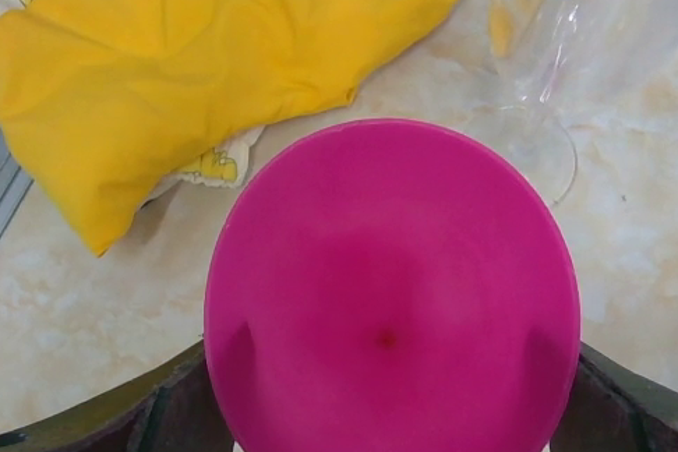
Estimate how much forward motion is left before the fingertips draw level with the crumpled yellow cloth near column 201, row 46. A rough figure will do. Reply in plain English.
The forward offset of the crumpled yellow cloth near column 201, row 46 from the gripper's fingertips along the tool axis is 20 cm.
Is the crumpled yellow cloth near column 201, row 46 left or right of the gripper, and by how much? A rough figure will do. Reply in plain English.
The left/right gap between the gripper fingers and the crumpled yellow cloth near column 201, row 46 measures 10 cm to the left.
